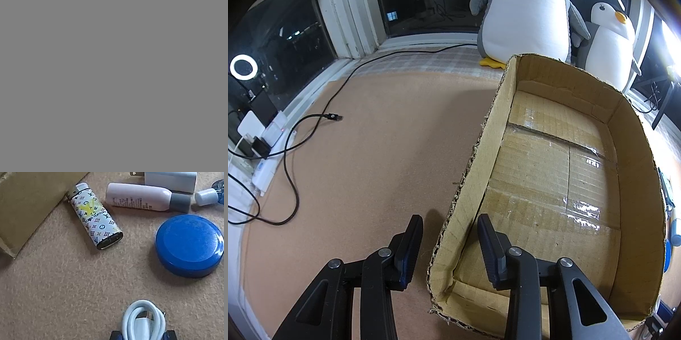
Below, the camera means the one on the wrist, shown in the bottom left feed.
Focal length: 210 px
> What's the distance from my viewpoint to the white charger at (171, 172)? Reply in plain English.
It's 16.8 cm away.
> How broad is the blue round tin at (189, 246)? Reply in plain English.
Something like 4.9 cm.
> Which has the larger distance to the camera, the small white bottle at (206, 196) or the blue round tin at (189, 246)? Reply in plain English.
The more distant is the small white bottle.
